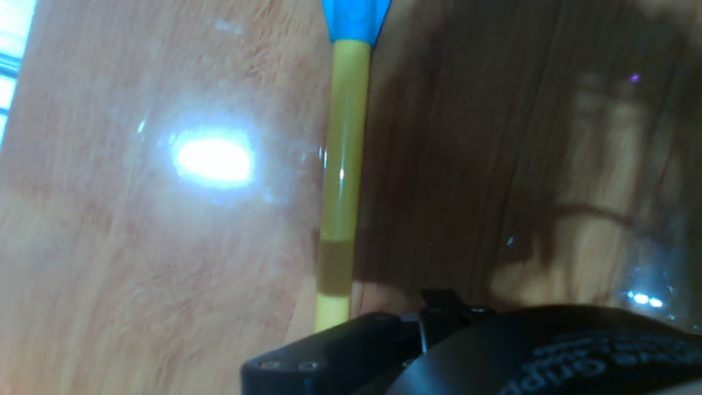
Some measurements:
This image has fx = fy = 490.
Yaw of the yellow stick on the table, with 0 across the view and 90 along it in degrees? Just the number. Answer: 86
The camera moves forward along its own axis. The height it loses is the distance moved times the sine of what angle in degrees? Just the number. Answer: 79
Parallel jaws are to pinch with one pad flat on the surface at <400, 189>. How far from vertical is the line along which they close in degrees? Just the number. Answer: 0
